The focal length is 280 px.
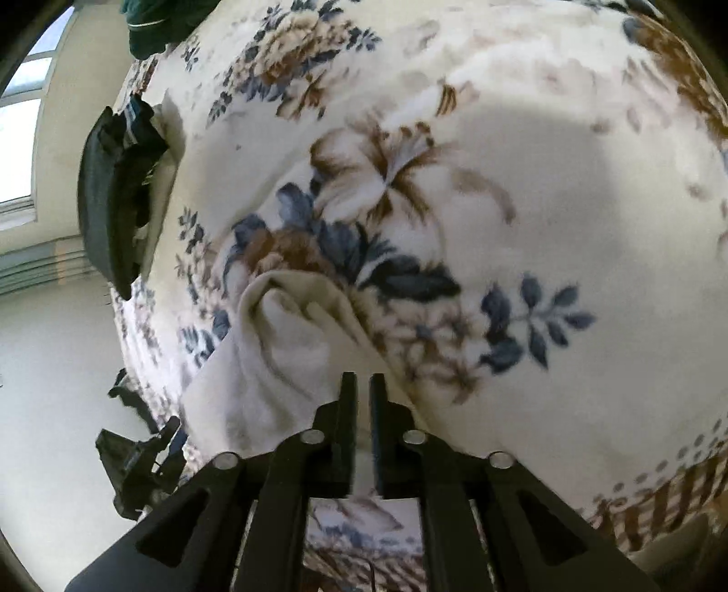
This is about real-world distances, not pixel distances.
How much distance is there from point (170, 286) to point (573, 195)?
56.0 cm

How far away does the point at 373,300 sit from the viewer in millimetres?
214

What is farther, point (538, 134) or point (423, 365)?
point (423, 365)

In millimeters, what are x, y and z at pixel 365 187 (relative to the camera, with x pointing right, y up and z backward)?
(5, 95, -201)

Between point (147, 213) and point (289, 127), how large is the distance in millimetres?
362

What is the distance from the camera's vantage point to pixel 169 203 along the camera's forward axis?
388mm

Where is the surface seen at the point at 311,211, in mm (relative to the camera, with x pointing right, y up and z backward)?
(-41, 87, -232)

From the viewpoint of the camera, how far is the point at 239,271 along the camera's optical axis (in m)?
0.30

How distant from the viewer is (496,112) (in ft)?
0.44

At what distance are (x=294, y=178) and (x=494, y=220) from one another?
17.9cm

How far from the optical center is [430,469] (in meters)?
0.06

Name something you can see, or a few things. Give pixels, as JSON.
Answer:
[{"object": "garment", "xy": [282, 346]}]

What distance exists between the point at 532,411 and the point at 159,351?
2.273ft

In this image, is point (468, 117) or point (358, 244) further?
point (358, 244)

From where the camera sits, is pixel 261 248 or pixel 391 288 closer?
pixel 391 288

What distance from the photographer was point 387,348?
0.706ft

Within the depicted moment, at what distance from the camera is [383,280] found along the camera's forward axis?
0.677 feet

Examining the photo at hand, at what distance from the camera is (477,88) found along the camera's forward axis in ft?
0.45
